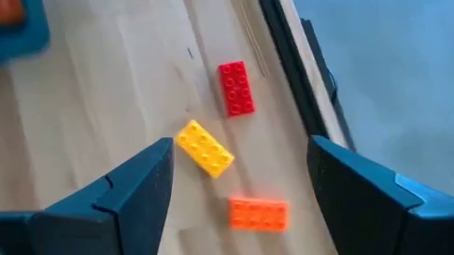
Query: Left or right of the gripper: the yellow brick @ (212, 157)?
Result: Left
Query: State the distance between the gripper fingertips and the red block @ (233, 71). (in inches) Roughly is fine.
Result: 10 inches
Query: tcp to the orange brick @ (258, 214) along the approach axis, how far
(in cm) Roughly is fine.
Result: 17 centimetres
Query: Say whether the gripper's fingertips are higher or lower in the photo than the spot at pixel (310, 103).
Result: Lower
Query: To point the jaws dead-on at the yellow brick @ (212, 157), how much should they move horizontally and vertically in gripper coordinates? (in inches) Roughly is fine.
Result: 1 inch to the left and 5 inches down
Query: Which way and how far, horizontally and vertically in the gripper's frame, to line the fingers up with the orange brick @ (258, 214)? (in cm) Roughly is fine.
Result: 4 centimetres to the right, 18 centimetres down
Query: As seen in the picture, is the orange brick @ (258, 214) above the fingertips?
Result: No
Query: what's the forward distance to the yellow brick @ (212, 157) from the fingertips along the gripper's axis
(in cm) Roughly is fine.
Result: 20 centimetres
